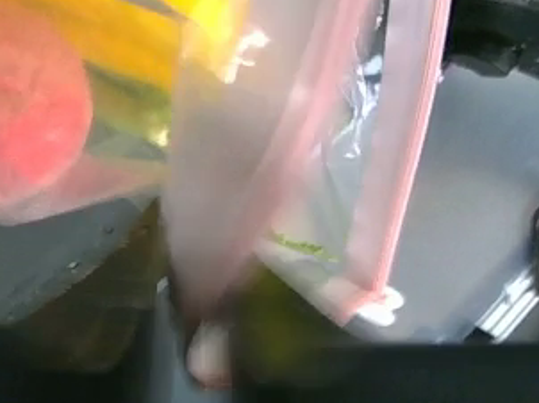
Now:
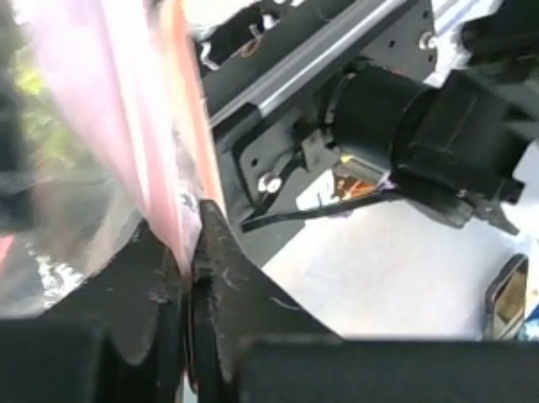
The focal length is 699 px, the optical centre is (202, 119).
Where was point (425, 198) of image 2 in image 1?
[474, 50]
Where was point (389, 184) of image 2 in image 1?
[445, 47]
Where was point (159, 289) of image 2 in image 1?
on the gripper
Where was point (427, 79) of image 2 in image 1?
out of view
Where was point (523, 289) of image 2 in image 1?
out of view
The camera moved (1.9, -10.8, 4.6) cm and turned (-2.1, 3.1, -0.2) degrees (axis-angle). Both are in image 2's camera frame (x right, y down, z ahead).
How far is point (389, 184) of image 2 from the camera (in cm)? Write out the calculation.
Match in image 1: (445, 47)
Lens distortion: small
With the camera's turn undone = (445, 47) rotated by (2.1, -3.1, 0.2) degrees = (405, 23)
Shift in y = 23 − 184 = -161 px
Pixels from centre = 23 − 119 = -96 px
Depth = (focal length × move down − pixels from centre × move ahead) ÷ shift = (699 × (-10.8) − (-96) × 4.6) ÷ (-161) = (-7549.2 − (-441.6)) ÷ (-161) = -7107.6 ÷ (-161) = 44.1 cm
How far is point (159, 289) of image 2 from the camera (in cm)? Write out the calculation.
Match in image 1: it moves with the camera, so can't triangulate
Depth ≈ 9.6 cm
